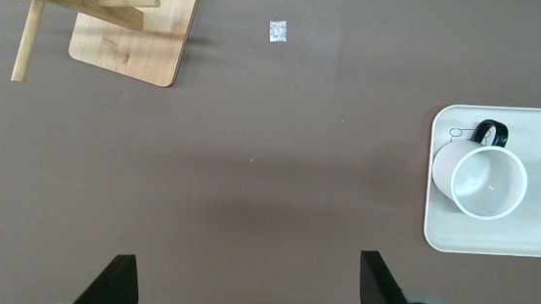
Question: A person facing the same way as the camera: which side of the cup located at (481, 177) is the small white scrap located at (277, 26) on for them, right or left?
Answer: left

Question: If the cup located at (481, 177) were slid straight toward the small white scrap located at (277, 26), would it move left or right across the image?
Answer: left

